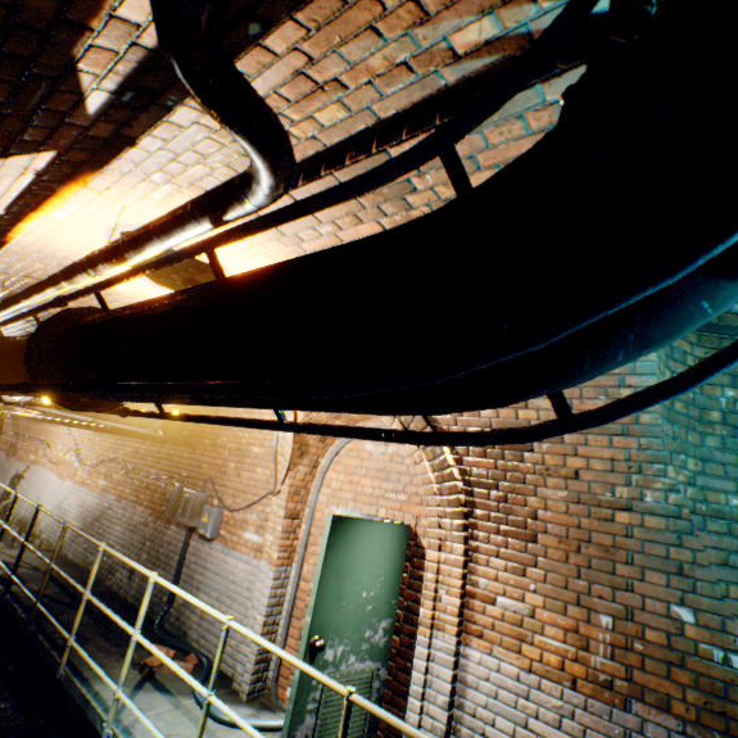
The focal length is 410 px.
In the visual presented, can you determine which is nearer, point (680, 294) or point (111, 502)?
point (680, 294)

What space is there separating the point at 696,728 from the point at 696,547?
1.07 metres

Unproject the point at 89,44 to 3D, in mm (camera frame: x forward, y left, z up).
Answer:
(1268, 822, 956)

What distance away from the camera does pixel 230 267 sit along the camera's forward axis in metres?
3.09

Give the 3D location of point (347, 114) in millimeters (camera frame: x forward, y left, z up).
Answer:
(1716, 86, 1040)

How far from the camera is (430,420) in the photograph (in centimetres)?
367

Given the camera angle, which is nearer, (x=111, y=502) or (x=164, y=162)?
(x=164, y=162)

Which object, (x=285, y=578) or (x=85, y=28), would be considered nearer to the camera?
(x=85, y=28)

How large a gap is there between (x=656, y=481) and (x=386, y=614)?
2615mm

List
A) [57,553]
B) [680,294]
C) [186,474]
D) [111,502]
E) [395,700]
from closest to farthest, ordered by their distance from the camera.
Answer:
[680,294] < [395,700] < [57,553] < [186,474] < [111,502]

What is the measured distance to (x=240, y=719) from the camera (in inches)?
110

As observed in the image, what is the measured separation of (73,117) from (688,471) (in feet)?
12.5

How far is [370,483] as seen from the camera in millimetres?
4628

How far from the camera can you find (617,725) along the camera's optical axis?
2.61 meters

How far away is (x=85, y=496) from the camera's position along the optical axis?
346 inches

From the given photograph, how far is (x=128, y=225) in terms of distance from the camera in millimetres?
2938

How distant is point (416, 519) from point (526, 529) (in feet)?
3.92

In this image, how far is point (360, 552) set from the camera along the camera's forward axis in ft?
12.1

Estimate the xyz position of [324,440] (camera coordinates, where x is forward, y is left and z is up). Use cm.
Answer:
(503, 54, -89)

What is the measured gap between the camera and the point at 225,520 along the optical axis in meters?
5.73

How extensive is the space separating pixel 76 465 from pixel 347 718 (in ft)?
31.9

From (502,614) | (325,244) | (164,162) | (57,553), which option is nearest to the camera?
(164,162)

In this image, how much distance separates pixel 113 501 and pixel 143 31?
8.63 meters
